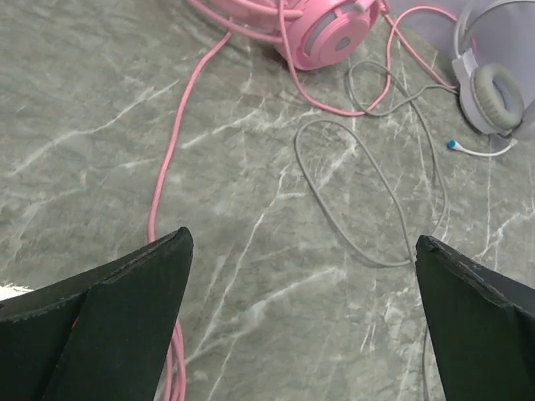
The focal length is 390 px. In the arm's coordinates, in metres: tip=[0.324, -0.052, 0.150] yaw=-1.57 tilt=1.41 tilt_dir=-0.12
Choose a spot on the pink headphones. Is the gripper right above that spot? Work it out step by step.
Pink headphones: pixel (325, 10)
Spot straight below the gripper: (178, 304)
Gap right in the image ≈ 0.046 m
Gap up in the image ≈ 0.220 m
Image right, in the arm's axes = (cos(yaw), sin(yaw)) = (cos(-1.57), sin(-1.57)) = (0.001, -1.000)
Image up, in the arm's axes = (-sin(yaw), cos(yaw)) = (1.000, 0.001)
Move = gap right × image right + gap up × image up = 0.046 × (0.001, -1.000) + 0.220 × (1.000, 0.001) = (0.220, -0.046) m
Goal = tip + move = (0.324, -0.052) + (0.220, -0.046) = (0.544, -0.098) m
Distance to move = √(0.220² + (-0.046)²) = 0.225 m
Lined up (within 0.02 m)? 0.225 ≥ 0.02, so no
